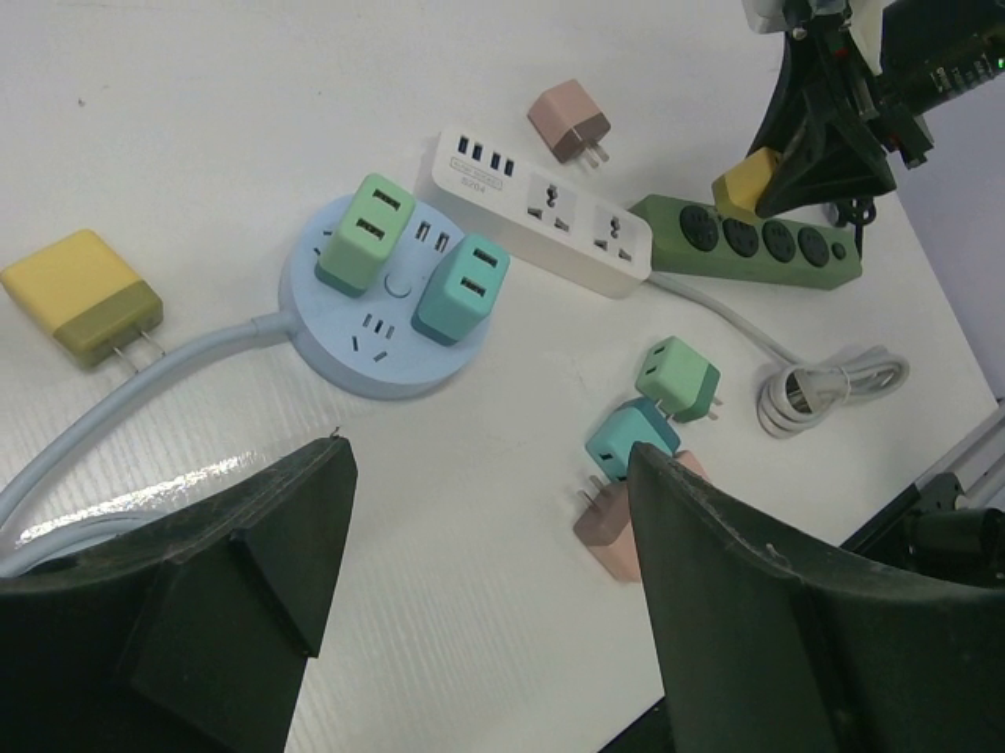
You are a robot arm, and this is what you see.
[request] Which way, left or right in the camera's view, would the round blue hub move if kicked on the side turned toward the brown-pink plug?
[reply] Left
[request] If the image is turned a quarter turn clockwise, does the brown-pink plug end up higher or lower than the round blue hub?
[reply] Lower
